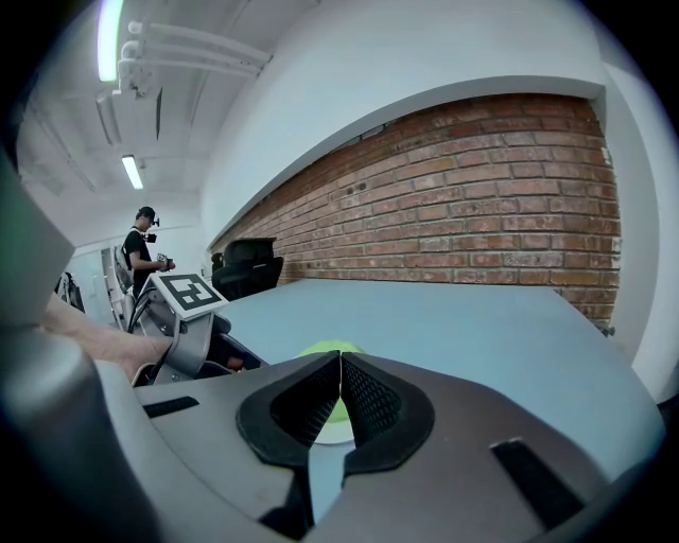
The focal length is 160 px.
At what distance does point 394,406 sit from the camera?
0.056m

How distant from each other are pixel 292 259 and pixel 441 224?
94.5 cm

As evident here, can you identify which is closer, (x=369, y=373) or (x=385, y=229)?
(x=369, y=373)

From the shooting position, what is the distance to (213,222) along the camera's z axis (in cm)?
210.9

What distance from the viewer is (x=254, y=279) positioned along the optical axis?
2.876ft

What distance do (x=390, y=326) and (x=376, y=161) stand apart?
0.654m

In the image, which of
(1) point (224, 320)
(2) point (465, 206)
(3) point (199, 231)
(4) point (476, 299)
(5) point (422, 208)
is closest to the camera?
(1) point (224, 320)

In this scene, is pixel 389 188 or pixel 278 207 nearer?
pixel 389 188

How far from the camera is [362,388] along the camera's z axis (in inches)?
3.08

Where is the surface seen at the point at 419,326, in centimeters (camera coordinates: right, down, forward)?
(16.8, 11.6, 31.5)

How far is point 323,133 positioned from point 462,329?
33.77 inches

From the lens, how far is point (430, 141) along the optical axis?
0.449 m

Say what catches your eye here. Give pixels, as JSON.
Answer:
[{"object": "person", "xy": [141, 245]}, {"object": "cabbage", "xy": [331, 347]}]

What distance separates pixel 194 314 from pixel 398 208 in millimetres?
668

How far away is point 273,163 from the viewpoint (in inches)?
33.00

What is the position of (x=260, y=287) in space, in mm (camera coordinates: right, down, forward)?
(-513, 99, 950)

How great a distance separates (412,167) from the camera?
1.705 feet

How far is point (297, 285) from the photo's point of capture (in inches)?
33.45
